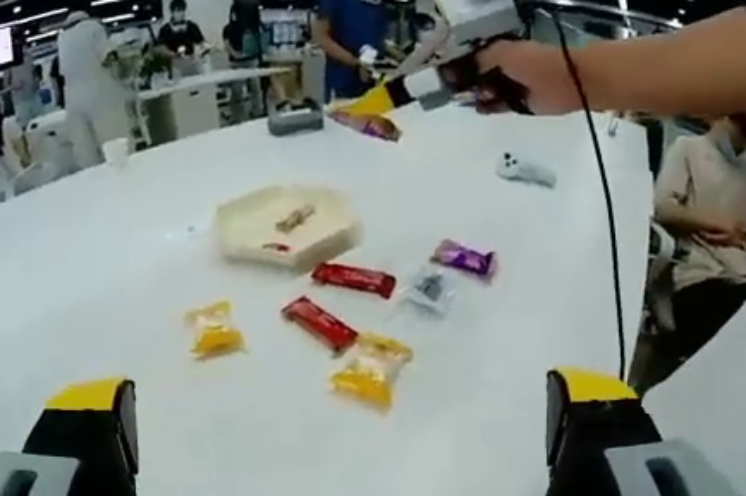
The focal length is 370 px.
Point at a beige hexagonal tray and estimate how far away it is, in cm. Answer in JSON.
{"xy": [246, 222], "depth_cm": 54.9}
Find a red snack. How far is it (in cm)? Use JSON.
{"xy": [322, 325], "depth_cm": 34.2}
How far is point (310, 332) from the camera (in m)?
0.352
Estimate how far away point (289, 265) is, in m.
0.456
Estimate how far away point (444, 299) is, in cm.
37.7
